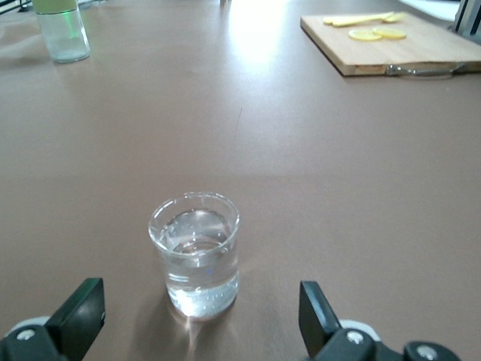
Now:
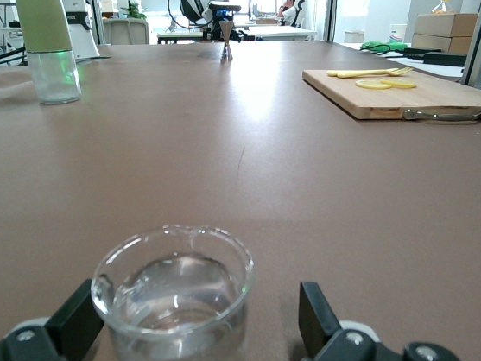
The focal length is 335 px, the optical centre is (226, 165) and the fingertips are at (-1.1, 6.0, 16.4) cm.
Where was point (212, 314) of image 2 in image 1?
[216, 244]
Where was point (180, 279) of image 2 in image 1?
[196, 223]
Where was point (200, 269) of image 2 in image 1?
[208, 218]
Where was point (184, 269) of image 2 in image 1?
[198, 217]
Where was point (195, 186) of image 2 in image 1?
[200, 147]
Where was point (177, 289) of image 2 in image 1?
[195, 229]
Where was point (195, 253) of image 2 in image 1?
[205, 208]
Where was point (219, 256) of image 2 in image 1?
[220, 210]
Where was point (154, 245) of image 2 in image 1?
[180, 205]
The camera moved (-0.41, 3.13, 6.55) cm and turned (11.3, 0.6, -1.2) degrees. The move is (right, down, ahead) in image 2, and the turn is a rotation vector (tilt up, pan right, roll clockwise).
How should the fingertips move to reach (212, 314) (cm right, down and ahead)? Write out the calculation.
Same point in image 1: (216, 244)
Lens distortion: small
Without the rotation = (216, 244) rotated by (-11.3, -0.6, 1.2) degrees = (209, 318)
Parallax in y = 318 - 314 = 4 px, too small to triangulate
Depth ≈ 15.7 cm
Right of the camera = (x - centre x) × depth / focal length = (212 - 226) × 15.7 / 335 = -0.7 cm
Down from the camera = (y - centre y) × depth / focal length = (314 - 165) × 15.7 / 335 = 7.0 cm
Offset = (right, down, depth) - fingertips = (-0.7, 7.0, 15.7) - (-1.1, 6.0, 16.4) = (0.4, 1.0, -0.7) cm
Would closing now pinch that exact spot? yes
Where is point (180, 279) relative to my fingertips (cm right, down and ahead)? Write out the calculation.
Same point in image 1: (196, 223)
Lens distortion: small, but the point shifts too little to triangulate reliably
Depth ≈ 16.7 cm
Right of the camera = (x - centre x) × depth / focal length = (180 - 226) × 16.7 / 335 = -2.3 cm
Down from the camera = (y - centre y) × depth / focal length = (279 - 165) × 16.7 / 335 = 5.7 cm
Offset = (right, down, depth) - fingertips = (-2.3, 5.7, 16.7) - (-1.1, 6.0, 16.4) = (-1.2, -0.3, 0.3) cm
Would closing now pinch that exact spot? yes
